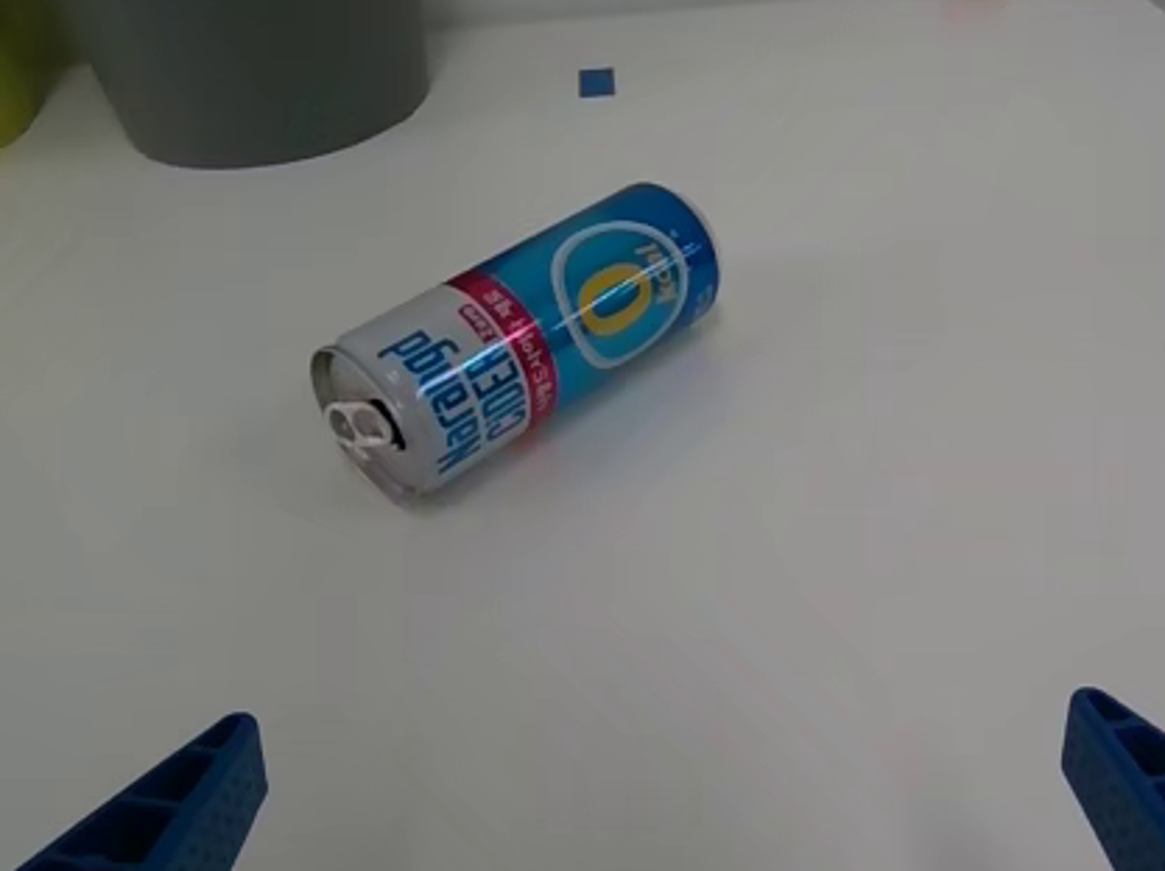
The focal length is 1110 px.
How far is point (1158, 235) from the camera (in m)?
0.44
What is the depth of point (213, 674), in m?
0.28
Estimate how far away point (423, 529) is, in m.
0.32
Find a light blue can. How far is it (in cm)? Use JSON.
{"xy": [521, 336], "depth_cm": 32.5}
